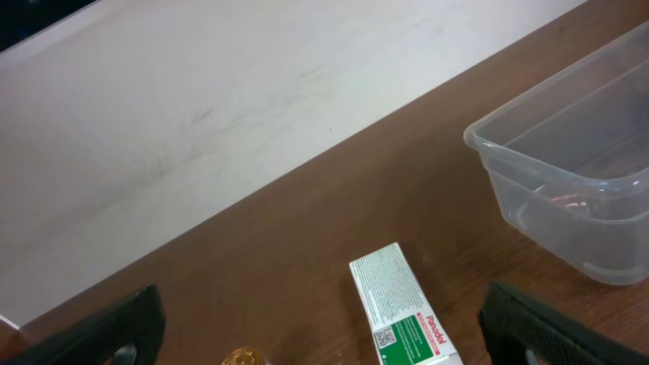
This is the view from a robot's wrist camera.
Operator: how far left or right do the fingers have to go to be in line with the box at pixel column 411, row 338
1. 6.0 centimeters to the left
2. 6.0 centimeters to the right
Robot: 2
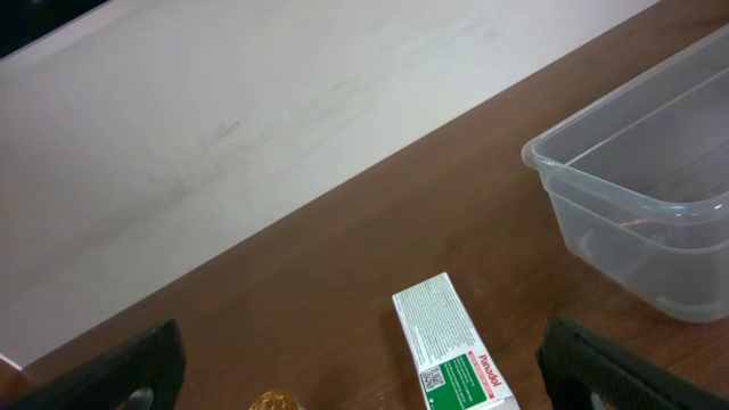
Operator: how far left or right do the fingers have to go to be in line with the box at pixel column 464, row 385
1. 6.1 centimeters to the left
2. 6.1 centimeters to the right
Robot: 2
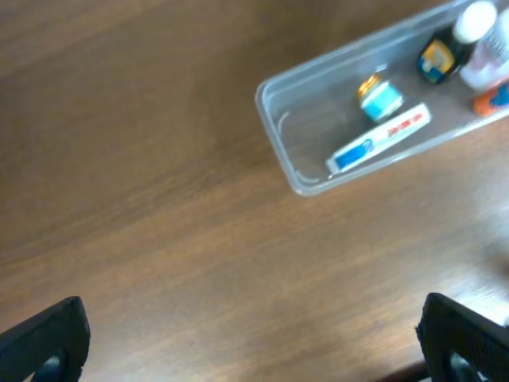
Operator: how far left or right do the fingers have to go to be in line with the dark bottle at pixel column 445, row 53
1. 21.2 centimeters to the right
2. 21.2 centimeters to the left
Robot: 1
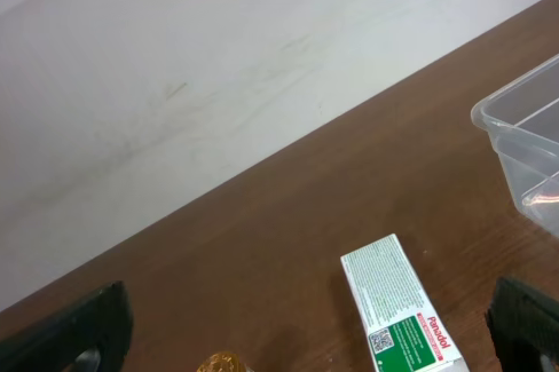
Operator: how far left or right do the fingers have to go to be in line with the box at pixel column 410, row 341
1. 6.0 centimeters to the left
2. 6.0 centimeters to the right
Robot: 2
